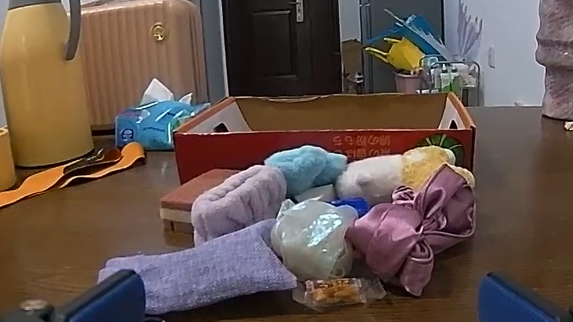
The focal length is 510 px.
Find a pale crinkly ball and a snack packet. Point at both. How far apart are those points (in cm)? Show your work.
Pale crinkly ball: pixel (312, 237), depth ≈ 34.3 cm
Snack packet: pixel (336, 290), depth ≈ 33.0 cm
Difference in the image plane ≈ 3.7 cm
Depth difference = 34.3 - 33.0 = 1.3 cm
Distance = √(difference in the image plane² + depth difference²) = √(3.7² + 1.3²) = 3.9 cm
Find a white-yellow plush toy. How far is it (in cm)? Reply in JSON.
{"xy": [396, 170], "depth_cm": 47.1}
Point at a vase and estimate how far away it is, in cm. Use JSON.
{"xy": [569, 55], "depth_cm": 77.7}
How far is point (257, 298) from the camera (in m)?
0.35
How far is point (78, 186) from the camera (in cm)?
61.0
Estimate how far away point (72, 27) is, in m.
0.67
